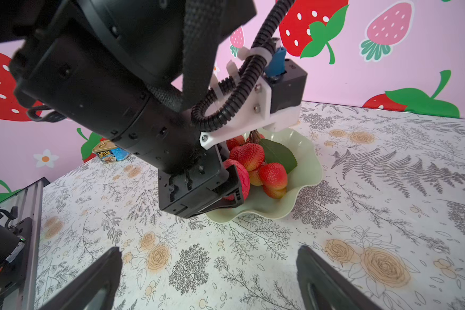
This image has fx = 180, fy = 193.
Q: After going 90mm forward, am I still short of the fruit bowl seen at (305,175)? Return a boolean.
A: true
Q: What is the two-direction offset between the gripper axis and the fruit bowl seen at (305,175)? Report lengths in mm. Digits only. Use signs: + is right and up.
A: +141, -54
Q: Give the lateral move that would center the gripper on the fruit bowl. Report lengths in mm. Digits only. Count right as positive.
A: +141
